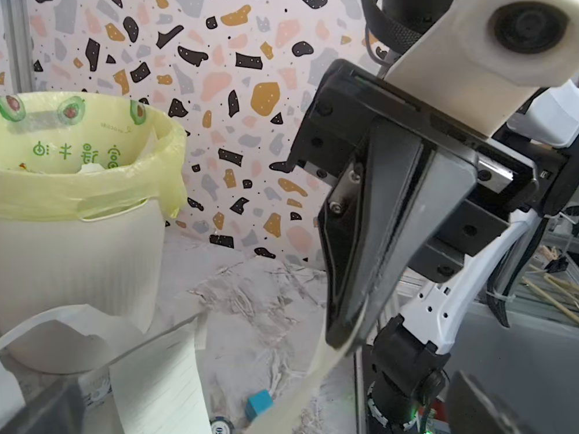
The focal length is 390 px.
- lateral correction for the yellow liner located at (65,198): left
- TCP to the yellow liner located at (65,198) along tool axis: 282 millimetres
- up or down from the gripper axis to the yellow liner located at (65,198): down
